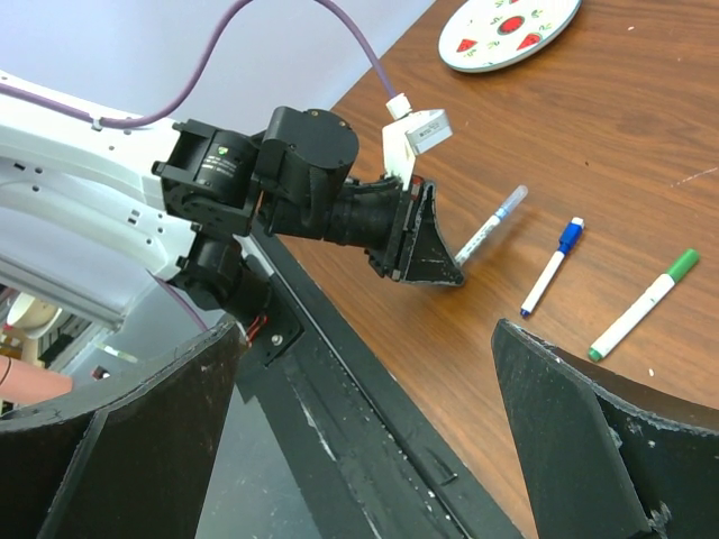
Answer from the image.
1. What distance separates the point at (627, 405) from the camera?
0.076 m
2. How much distance separates the camera from the point at (26, 314)?
1.017 m
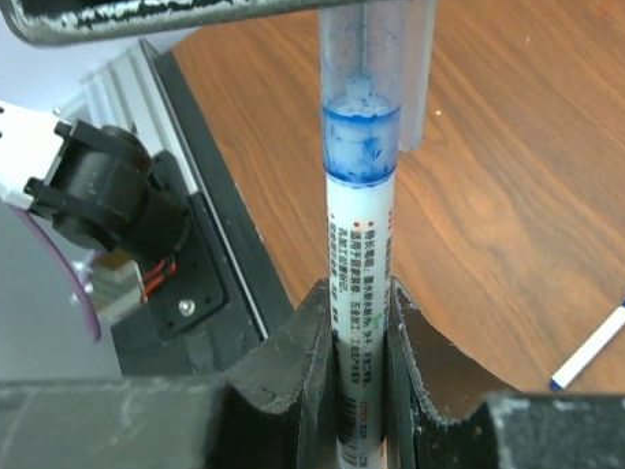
3. What distance separates the point at (477, 274) from the camera?
0.394 m
4. How much distance separates the camera from the point at (131, 160)?
0.425 m
